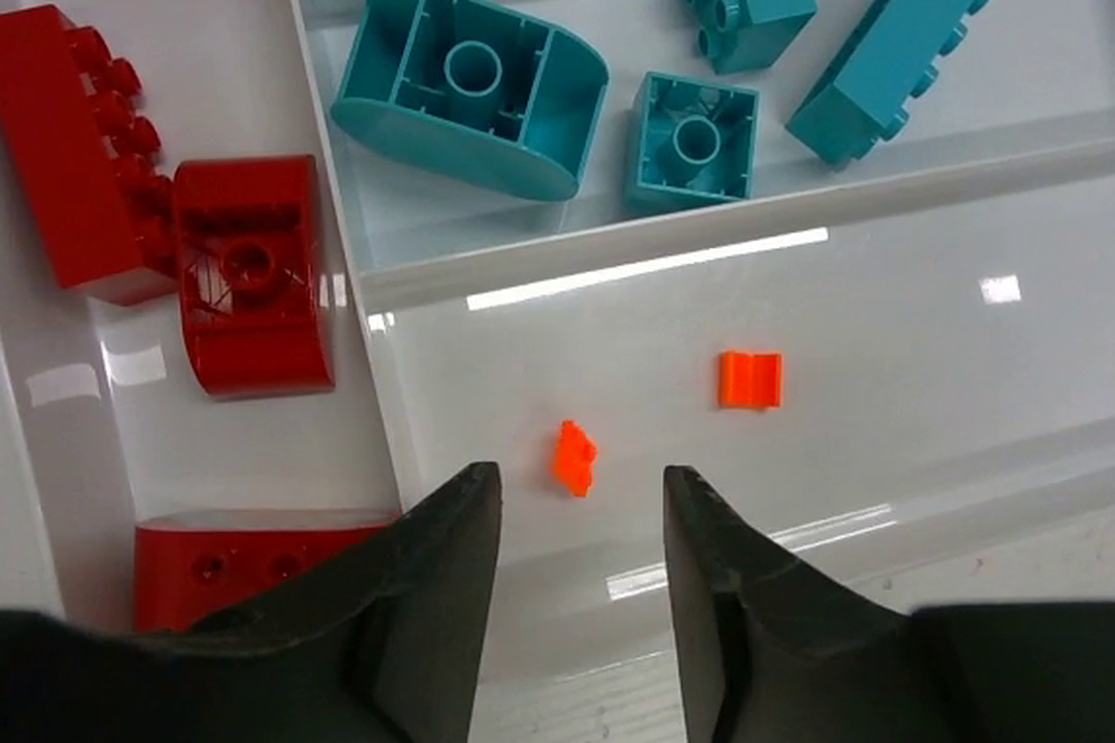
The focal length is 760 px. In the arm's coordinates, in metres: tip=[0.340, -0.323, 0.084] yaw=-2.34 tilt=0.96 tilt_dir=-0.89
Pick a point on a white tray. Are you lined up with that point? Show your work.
White tray: pixel (958, 418)
Spot straight below the gripper: (564, 472)
Gap right in the picture ≈ 0.126 m
Gap up in the picture ≈ 0.015 m
Picture right, in the arm's axes = (cos(yaw), sin(yaw)) = (cos(-2.34), sin(-2.34)) = (-0.696, -0.718)
Picture up, in the arm's axes = (-sin(yaw), cos(yaw)) = (0.718, -0.696)
Move = gap right × picture right + gap up × picture up = 0.126 × (-0.696, -0.718) + 0.015 × (0.718, -0.696) = (-0.077, -0.101) m
Goal = tip + move = (0.340, -0.323) + (-0.077, -0.101) = (0.263, -0.424) m
Distance to move = √((-0.077)² + (-0.101)²) = 0.127 m
Lined up (within 0.02 m)? 0.127 ≥ 0.02, so no
